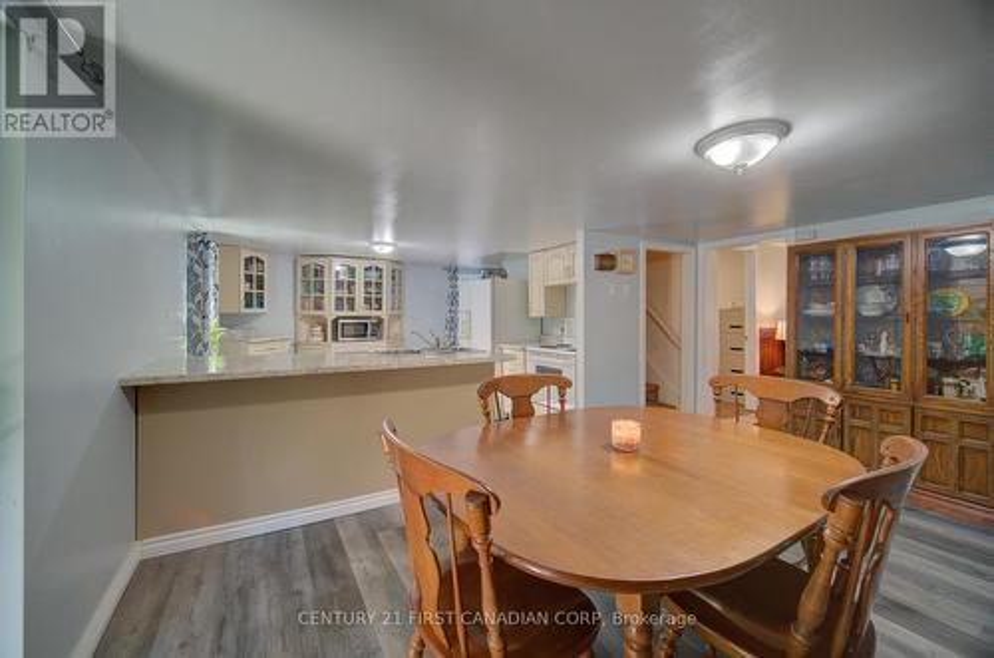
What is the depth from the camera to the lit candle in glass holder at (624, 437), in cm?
145.9
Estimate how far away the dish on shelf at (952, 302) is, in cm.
268.8
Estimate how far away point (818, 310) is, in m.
3.322
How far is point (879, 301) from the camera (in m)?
3.031
